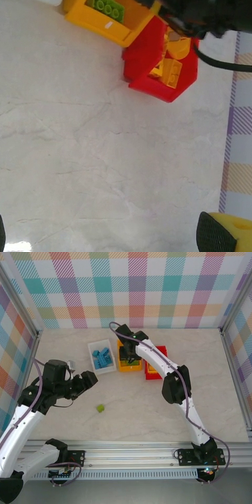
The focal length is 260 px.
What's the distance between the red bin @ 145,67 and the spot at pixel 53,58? 14.1 cm
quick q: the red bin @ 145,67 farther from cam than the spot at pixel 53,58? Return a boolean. true
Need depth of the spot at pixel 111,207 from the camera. 43.6 cm
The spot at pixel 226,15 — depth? 24.0 cm
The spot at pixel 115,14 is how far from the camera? 40.8 cm
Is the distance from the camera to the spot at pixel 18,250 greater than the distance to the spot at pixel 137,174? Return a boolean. false
